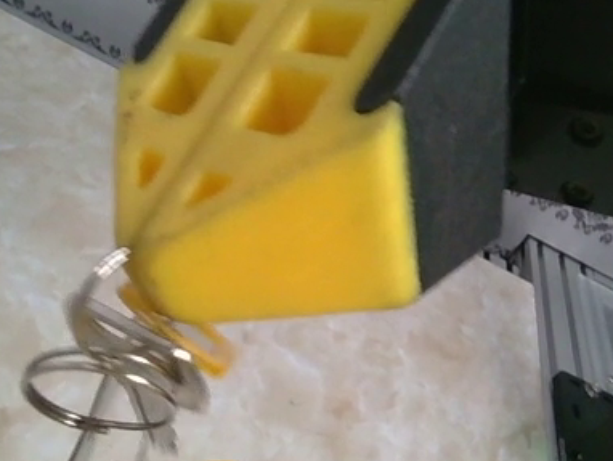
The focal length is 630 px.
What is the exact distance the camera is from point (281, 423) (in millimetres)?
408

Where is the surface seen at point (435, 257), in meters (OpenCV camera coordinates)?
(0.020, 0.004, 0.098)

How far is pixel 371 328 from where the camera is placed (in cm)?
51.0

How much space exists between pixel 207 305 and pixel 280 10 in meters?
0.044

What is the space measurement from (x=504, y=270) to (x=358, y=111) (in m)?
0.621

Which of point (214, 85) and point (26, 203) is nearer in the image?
point (214, 85)

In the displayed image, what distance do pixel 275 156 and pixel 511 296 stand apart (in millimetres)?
593

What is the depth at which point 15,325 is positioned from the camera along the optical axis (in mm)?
383

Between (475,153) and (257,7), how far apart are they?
4.0 cm

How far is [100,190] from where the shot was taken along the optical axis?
50.2 cm

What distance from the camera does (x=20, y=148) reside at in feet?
1.642

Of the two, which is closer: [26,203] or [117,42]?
[26,203]

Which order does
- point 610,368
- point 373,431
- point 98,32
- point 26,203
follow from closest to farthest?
1. point 373,431
2. point 26,203
3. point 610,368
4. point 98,32

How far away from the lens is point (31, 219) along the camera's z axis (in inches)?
17.77

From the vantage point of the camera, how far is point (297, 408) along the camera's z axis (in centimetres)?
42.2

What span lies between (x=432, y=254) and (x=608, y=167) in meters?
0.048

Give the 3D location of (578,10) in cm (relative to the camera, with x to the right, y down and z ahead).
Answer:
(4.7, -3.8, 10.9)

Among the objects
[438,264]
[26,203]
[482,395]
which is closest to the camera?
[438,264]

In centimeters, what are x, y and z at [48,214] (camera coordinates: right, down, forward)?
(-18.8, -1.1, 46.2)

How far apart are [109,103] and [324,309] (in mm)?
550

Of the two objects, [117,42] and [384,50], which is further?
[117,42]

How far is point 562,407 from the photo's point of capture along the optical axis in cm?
52.3

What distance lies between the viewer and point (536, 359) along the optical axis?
57.0cm
